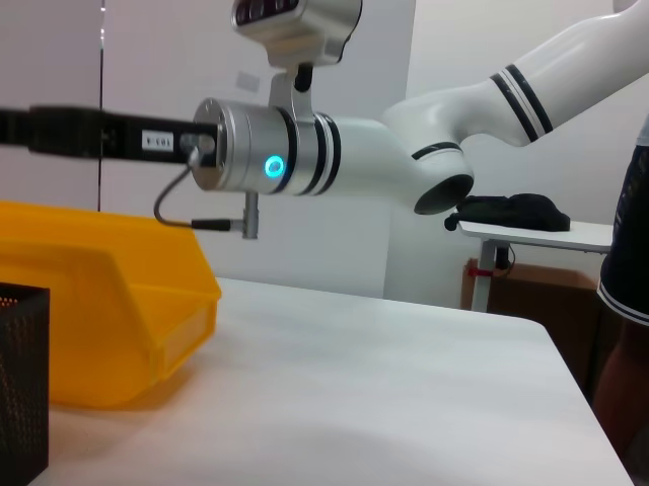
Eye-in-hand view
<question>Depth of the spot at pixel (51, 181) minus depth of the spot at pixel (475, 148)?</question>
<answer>roughly -194.1 centimetres</answer>
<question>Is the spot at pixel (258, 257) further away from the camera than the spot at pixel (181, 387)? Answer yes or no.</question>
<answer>yes</answer>
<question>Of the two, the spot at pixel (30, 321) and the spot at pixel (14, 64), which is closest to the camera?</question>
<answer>the spot at pixel (30, 321)</answer>
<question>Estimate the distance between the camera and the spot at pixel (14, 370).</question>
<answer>roughly 32.6 centimetres</answer>
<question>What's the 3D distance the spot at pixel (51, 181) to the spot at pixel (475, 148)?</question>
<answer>roughly 221.5 centimetres</answer>
